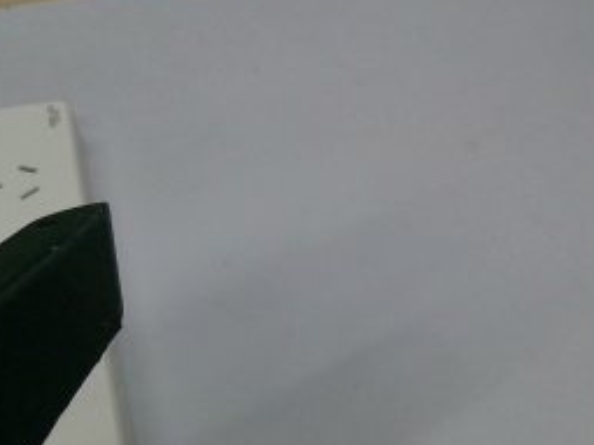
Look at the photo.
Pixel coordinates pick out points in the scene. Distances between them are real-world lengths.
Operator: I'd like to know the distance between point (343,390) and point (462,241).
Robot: Around 0.099m, point to point.
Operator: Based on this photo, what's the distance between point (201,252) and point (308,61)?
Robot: I get 0.150m.
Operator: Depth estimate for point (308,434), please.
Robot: 0.194m, roughly.
